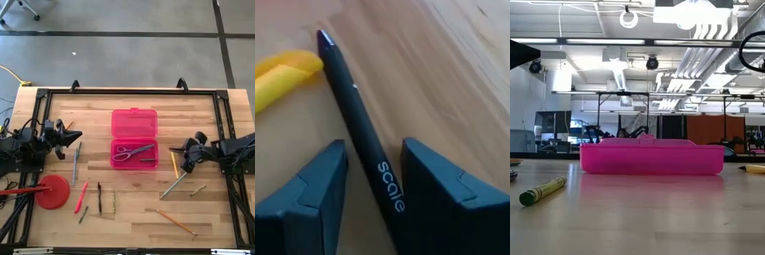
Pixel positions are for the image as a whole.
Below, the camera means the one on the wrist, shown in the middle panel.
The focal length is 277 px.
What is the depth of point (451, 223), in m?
0.061
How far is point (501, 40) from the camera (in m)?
0.116
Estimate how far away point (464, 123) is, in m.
0.102
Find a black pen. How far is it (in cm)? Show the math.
Location: (360, 130)
Opposite edges: (322, 30), (400, 225)
Size in the image = √((400 - 322)² + (225 - 30)²) = 210 px
True size ≈ 7.3 cm
Depth = focal length × true size / size in the image = 277 × 7.3 / 210 = 9.6 cm
